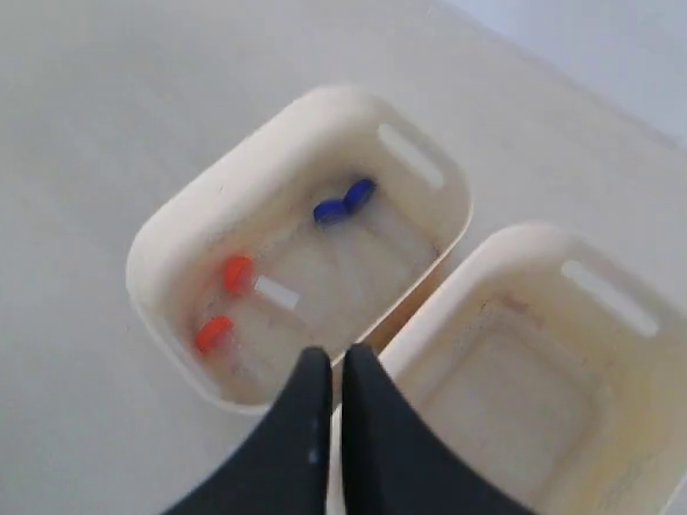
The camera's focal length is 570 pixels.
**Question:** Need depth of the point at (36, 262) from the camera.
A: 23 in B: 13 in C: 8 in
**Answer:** A

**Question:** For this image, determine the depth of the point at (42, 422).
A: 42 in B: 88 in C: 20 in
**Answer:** C

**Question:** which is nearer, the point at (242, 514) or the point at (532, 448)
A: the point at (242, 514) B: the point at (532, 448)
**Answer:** A

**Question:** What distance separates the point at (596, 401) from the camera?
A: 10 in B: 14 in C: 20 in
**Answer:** C

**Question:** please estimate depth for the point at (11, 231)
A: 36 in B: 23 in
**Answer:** B

